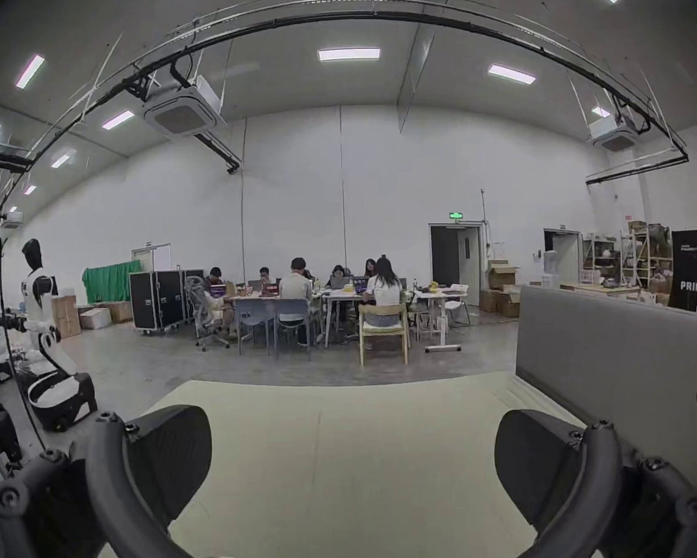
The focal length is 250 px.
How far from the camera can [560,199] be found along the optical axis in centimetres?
579.1

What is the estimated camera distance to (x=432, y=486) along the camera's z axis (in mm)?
559

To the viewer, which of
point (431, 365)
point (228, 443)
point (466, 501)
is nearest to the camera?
point (466, 501)

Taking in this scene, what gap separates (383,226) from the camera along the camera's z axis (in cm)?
592.2

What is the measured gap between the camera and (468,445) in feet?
2.338

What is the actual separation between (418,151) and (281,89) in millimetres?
3701

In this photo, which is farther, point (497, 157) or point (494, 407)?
point (497, 157)

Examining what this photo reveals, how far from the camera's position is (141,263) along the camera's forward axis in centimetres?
603.0

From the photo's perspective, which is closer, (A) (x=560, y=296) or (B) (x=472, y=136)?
(A) (x=560, y=296)

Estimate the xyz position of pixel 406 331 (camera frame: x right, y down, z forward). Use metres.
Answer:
(0.682, 0.627, 2.927)

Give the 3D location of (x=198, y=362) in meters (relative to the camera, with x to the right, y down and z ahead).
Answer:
(-2.040, 1.108, 2.946)

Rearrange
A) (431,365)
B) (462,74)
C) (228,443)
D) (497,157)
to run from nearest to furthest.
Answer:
(228,443), (431,365), (462,74), (497,157)

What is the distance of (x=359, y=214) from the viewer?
591.2 cm

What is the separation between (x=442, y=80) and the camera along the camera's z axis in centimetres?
455.5

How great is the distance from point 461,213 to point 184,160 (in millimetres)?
7769

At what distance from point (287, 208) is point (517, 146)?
6.725 metres

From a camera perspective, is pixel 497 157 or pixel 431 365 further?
pixel 497 157

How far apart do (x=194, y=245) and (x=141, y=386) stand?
189.38 inches

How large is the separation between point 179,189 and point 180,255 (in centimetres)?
188.3

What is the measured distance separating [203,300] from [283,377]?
1.841m

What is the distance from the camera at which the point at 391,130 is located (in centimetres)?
579.3

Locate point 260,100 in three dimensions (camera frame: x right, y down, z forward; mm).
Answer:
(-2222, -4471, 5162)

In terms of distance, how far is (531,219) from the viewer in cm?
585.5
